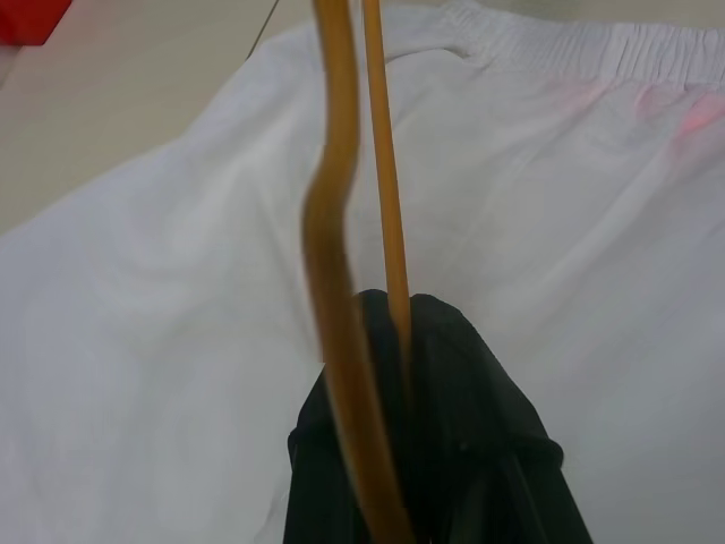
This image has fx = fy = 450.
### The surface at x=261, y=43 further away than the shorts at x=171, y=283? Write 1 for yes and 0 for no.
1

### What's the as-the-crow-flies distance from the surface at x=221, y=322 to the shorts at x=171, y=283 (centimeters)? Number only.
4

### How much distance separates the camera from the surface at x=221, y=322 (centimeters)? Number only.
20

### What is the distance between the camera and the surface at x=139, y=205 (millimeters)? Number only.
245

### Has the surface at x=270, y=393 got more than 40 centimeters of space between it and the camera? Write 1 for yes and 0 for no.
0

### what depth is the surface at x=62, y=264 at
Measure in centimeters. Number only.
24

